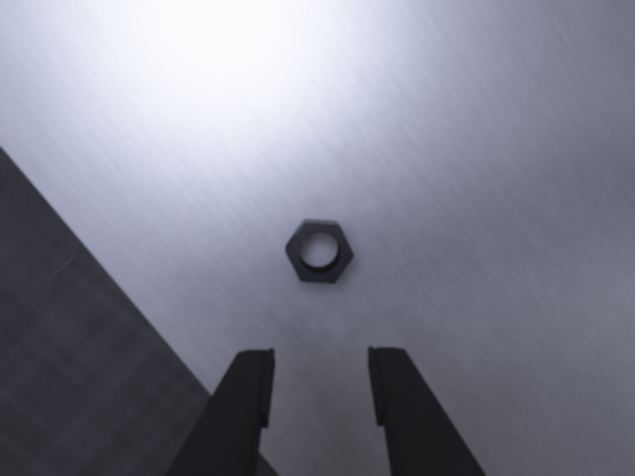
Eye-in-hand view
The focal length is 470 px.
What's the as-the-crow-flies distance from the spot at (150,393) to the nut at (328,269)?
Answer: 0.064m.
please estimate depth for the nut at (328,269)
Answer: 0.128m.
How far is it from the spot at (35,114) over to the spot at (213,439)?
Answer: 0.098m.
Now find how far the spot at (4,22) is from the spot at (252,92).
Answer: 0.064m.
Distance of the spot at (35,114) from the lens?
Answer: 0.123m.
